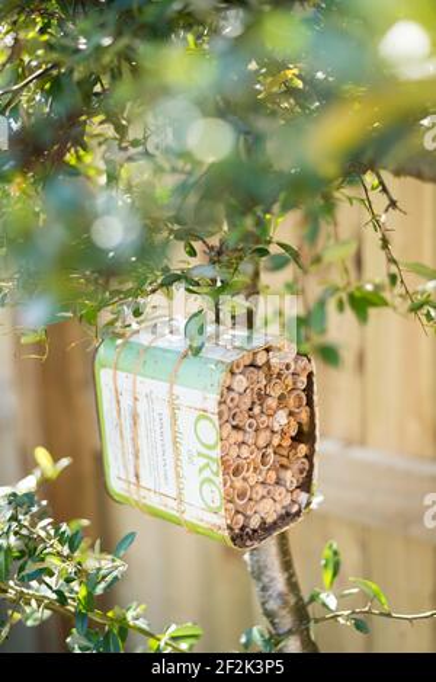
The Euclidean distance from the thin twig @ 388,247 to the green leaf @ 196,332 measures 21.7cm.
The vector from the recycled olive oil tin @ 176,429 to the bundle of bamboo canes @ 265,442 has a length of 8.7cm.
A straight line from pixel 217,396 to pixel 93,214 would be 19.8cm long.
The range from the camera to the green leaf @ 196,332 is 111.6cm.
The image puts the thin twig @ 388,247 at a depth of 121.3cm.
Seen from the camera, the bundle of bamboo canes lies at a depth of 120.9cm.
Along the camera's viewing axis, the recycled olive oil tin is 118.0cm out.
